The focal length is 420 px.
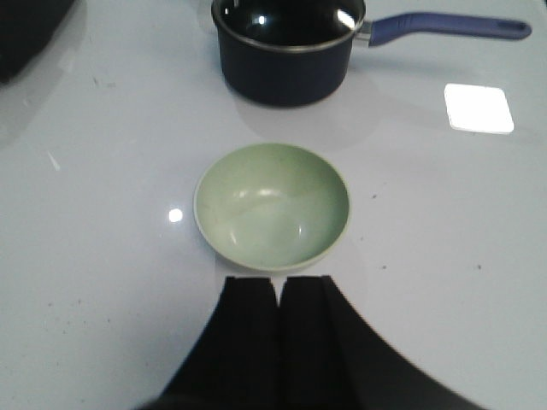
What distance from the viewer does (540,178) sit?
45.6 cm

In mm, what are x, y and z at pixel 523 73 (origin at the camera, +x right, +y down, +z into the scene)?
(333, -160, 559)

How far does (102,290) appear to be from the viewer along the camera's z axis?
368mm

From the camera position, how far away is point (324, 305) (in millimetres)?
103

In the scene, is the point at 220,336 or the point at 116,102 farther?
the point at 116,102

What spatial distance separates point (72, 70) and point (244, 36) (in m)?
0.24

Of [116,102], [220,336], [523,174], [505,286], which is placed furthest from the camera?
[116,102]

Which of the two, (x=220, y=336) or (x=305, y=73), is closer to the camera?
(x=220, y=336)

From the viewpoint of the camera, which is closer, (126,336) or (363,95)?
(126,336)

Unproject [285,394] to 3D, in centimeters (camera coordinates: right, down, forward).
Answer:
(0.3, 3.7, 7.8)

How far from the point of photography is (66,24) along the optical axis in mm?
587

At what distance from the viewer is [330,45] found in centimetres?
44.1

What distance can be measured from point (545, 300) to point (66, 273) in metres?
0.42

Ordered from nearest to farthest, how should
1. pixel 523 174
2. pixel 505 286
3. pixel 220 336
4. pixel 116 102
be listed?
1. pixel 220 336
2. pixel 505 286
3. pixel 523 174
4. pixel 116 102

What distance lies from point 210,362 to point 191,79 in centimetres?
49.0

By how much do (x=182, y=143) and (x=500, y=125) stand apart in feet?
1.22

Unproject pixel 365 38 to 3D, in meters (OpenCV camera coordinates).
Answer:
(0.108, -0.179, 0.485)

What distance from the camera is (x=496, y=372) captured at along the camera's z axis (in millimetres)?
339

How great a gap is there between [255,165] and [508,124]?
31.1cm

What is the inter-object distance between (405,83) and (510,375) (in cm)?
35.1

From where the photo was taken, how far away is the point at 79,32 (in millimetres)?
576

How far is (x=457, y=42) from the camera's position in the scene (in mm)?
596

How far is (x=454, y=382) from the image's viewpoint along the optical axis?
1.095ft
